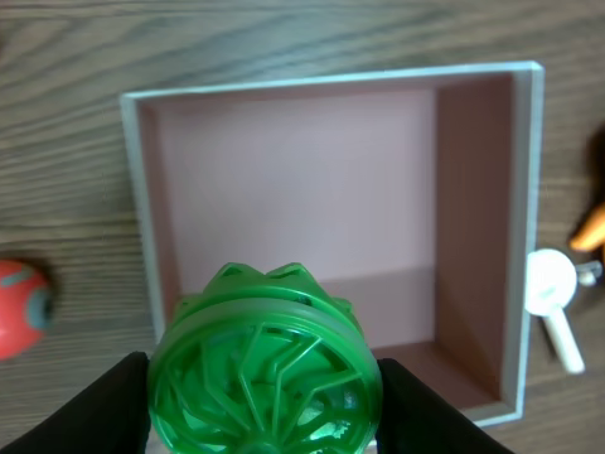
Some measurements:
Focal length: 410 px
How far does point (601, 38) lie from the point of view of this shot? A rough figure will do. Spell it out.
Three hundred five millimetres.
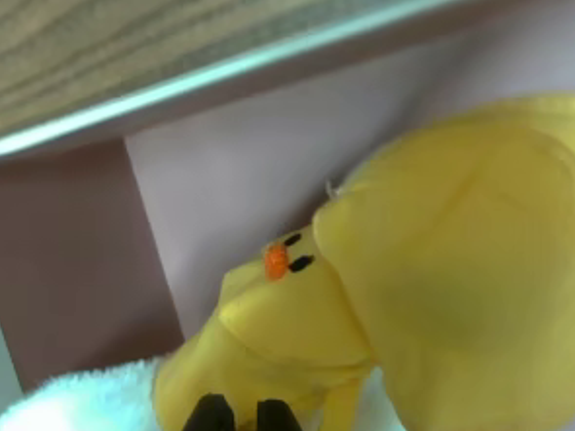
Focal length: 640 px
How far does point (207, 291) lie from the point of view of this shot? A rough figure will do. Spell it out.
Two hundred fourteen millimetres.
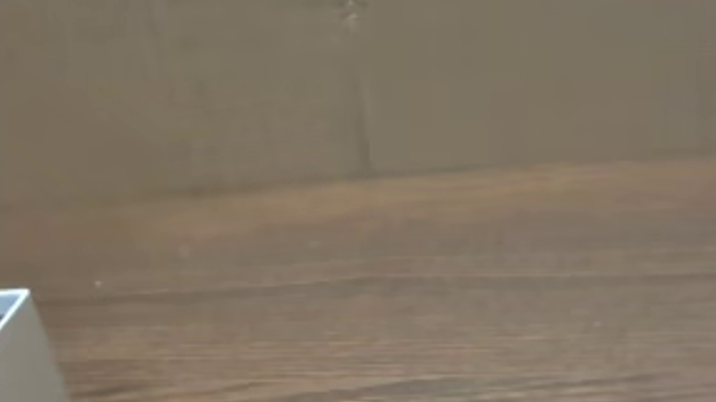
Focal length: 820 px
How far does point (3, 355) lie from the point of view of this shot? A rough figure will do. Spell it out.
Three hundred thirty-five millimetres.
